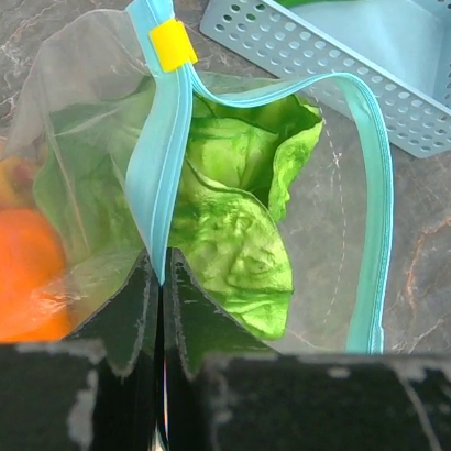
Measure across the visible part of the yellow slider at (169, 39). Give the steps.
Physical size ≈ 1.4 cm
Edge pixels: (163, 22), (180, 65)
Size in the image = √((180 - 163)² + (65 - 22)²) = 46 px
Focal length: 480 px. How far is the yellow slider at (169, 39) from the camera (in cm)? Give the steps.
Depth = focal length · physical size / size in the image = 480 · 1.4 / 46 = 14.6 cm
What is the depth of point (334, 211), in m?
0.443
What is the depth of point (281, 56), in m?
0.422
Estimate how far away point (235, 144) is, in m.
0.179
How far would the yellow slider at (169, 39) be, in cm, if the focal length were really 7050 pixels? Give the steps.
Depth = focal length · physical size / size in the image = 7050 · 1.4 / 46 = 214.6 cm
